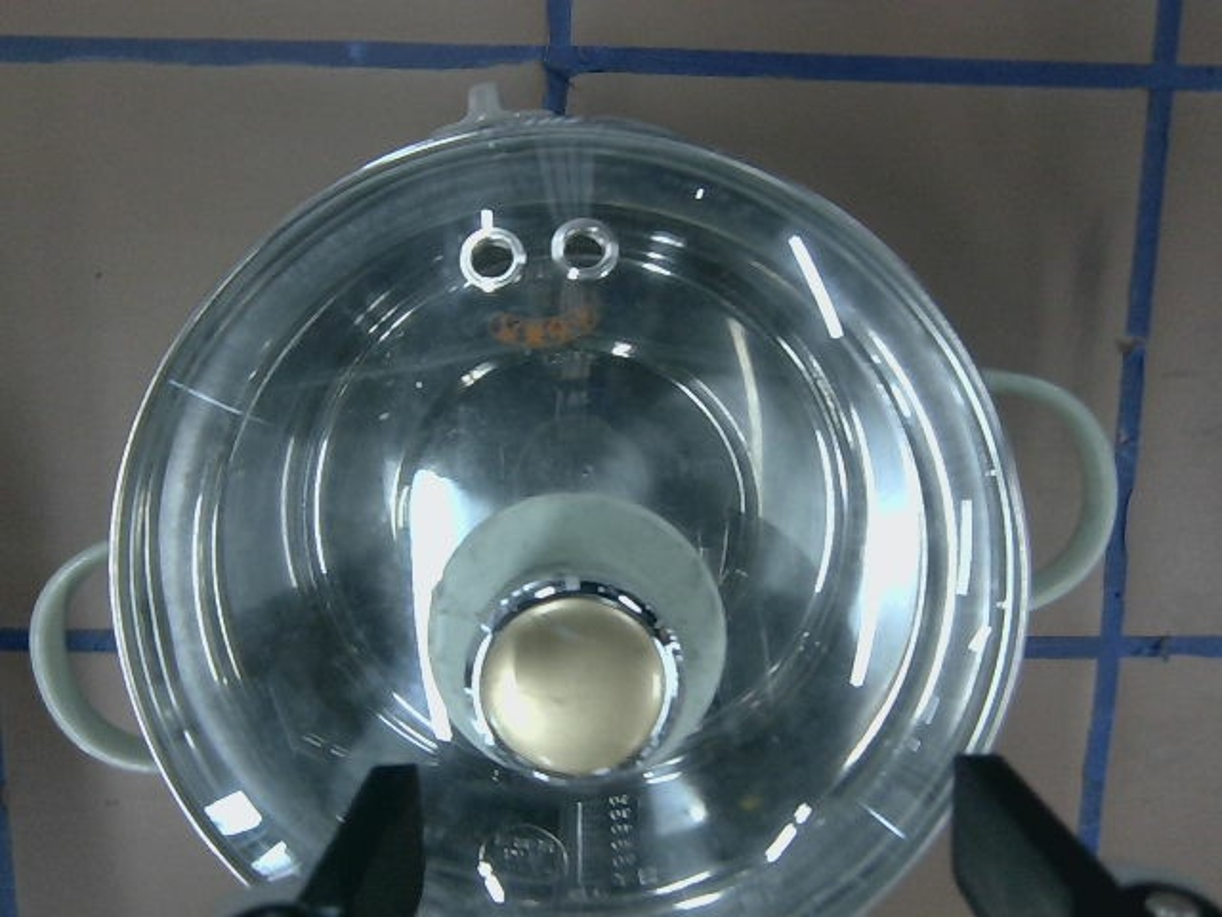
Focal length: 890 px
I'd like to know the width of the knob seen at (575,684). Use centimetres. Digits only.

3.7

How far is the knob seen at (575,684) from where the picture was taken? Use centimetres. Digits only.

17.9

